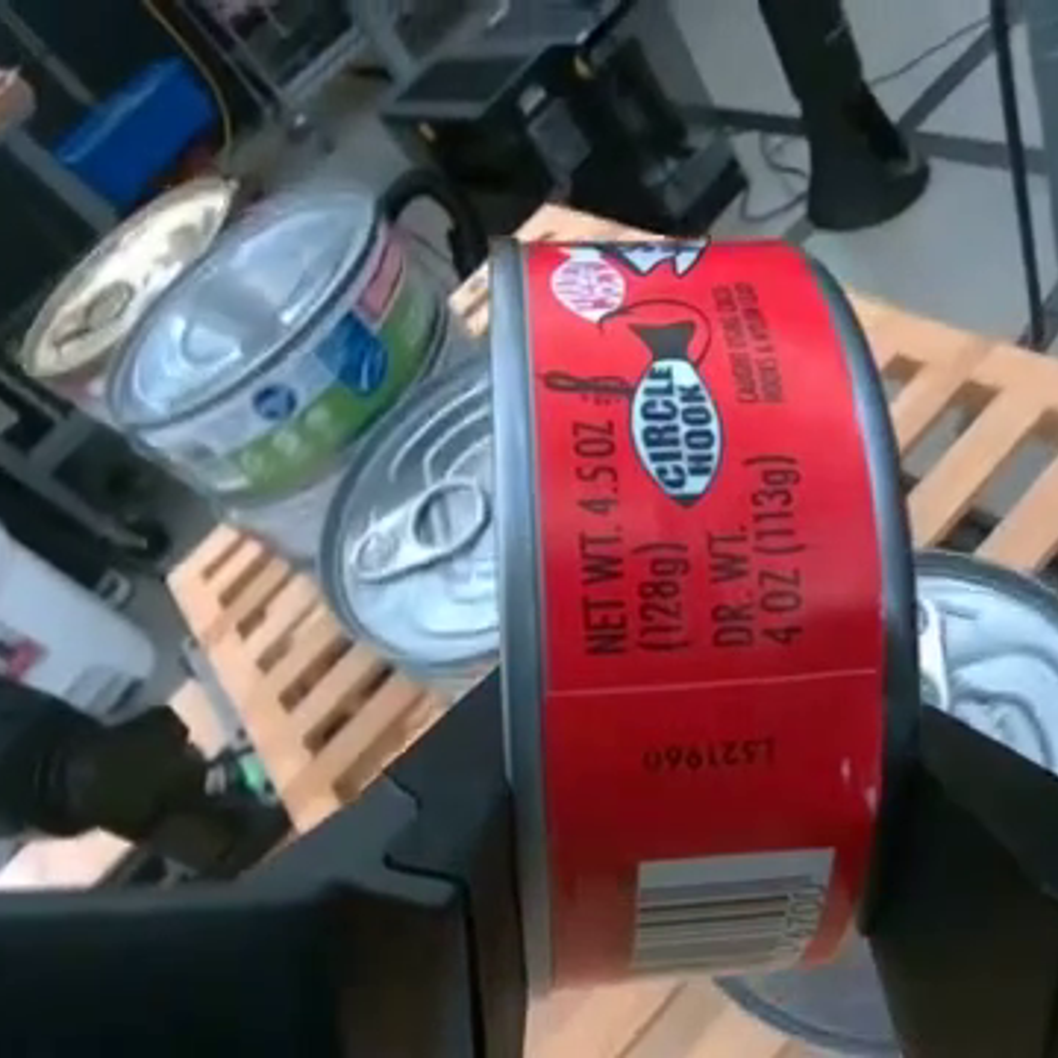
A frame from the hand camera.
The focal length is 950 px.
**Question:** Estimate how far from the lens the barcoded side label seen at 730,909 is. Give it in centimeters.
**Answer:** 8.4 cm

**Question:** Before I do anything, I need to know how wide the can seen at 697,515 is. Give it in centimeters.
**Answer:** 3.4 cm

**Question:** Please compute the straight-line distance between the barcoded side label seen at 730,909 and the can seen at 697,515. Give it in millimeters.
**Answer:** 36 mm

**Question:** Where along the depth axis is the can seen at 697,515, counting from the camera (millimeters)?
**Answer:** 78 mm

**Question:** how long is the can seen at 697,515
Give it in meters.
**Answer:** 0.069 m

